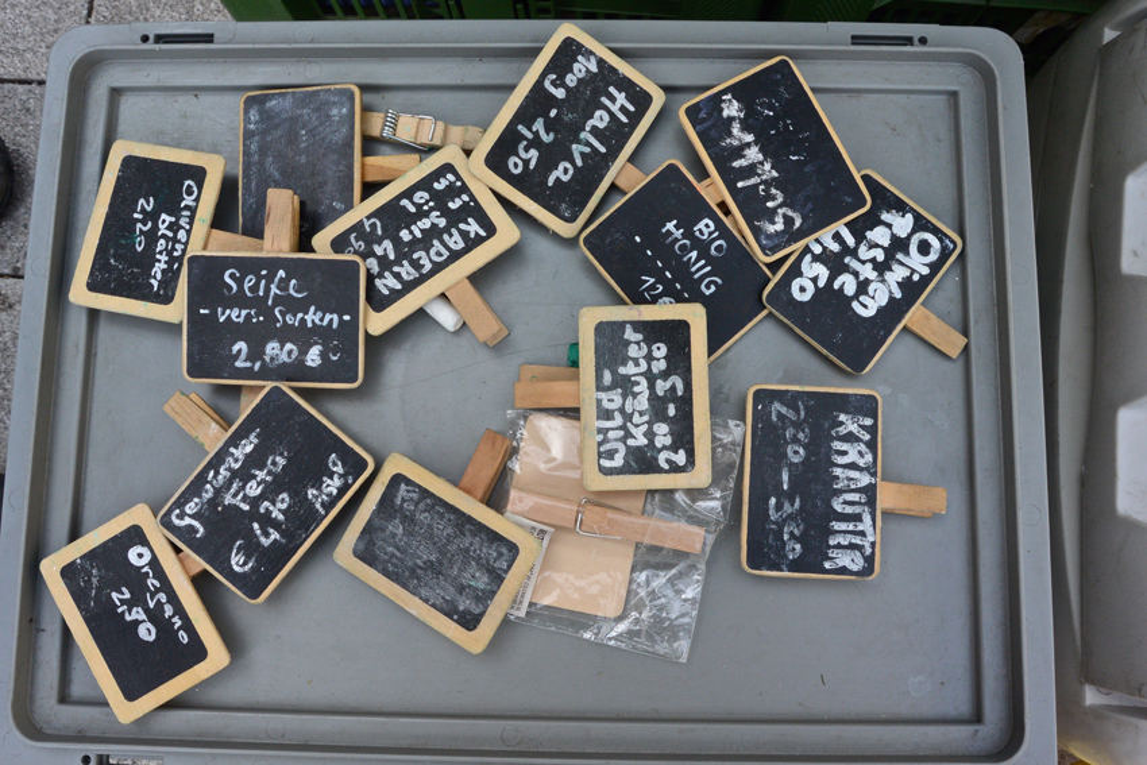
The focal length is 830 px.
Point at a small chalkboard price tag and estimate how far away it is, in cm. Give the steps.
Pixel: (135, 613)
Endpoints: (92, 532), (173, 696)
Span in the image = sqrt((173 - 92)^2 + (696 - 532)^2) = 183 px
Real span: about 10.6 cm
Distance = focal length * real span / span in the image = 830 * 10.6 / 183 = 48.1 cm
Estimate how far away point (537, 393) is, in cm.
47.3
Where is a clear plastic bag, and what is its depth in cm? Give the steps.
Pixel: (649, 567)
Endpoints: (549, 413), (687, 656)
Span in the image = sqrt((687 - 549)^2 + (656 - 413)^2) = 279 px
Real span: about 16.2 cm
Distance = focal length * real span / span in the image = 830 * 16.2 / 279 = 48.2 cm
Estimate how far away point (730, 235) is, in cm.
48.2
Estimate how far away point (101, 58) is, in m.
0.522
